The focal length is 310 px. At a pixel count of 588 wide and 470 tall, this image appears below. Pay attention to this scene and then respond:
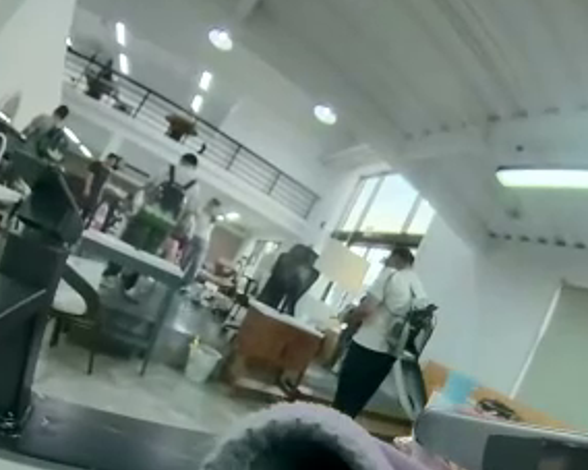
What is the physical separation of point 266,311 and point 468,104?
232.9 centimetres

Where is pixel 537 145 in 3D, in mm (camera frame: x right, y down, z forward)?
(1901, -855, 2192)

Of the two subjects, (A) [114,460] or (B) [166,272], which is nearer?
(A) [114,460]

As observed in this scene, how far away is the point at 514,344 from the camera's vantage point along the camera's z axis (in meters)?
3.041

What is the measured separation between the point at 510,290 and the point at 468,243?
2.759 feet

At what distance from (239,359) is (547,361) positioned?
3391mm

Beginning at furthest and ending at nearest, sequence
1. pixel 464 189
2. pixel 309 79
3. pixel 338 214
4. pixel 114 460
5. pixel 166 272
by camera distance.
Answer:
pixel 338 214
pixel 464 189
pixel 309 79
pixel 166 272
pixel 114 460

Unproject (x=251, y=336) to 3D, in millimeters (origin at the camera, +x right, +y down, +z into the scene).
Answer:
(-342, 765, 2345)

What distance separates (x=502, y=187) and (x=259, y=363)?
2.992 m

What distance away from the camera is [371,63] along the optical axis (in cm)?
257.3

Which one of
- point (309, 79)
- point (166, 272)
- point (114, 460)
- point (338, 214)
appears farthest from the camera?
point (338, 214)

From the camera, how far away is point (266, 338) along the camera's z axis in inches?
93.62

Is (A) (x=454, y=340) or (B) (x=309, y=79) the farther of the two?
(A) (x=454, y=340)

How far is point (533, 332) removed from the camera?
2.936m

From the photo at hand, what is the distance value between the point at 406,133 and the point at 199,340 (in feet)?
9.166

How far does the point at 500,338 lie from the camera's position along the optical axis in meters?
3.217

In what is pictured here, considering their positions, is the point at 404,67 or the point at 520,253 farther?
the point at 520,253

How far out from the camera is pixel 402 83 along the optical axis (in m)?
2.596

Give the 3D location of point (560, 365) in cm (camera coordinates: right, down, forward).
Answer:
(297.6, 126.9, 254.6)

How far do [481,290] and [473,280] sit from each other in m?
0.214

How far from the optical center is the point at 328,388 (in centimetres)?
301.5

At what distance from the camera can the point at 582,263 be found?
279.2cm

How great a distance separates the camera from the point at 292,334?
2447mm
